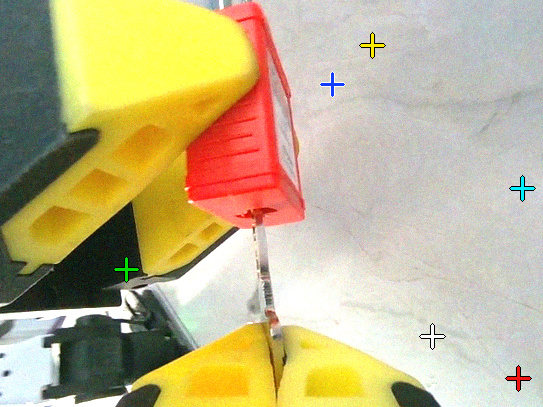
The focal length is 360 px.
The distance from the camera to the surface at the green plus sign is 11.6 centimeters.
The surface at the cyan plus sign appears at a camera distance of 25.7 centimeters.
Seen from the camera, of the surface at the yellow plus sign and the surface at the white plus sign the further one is the surface at the yellow plus sign.
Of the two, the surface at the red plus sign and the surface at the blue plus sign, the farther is the surface at the blue plus sign.
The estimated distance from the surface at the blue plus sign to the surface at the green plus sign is 32.8 centimeters.
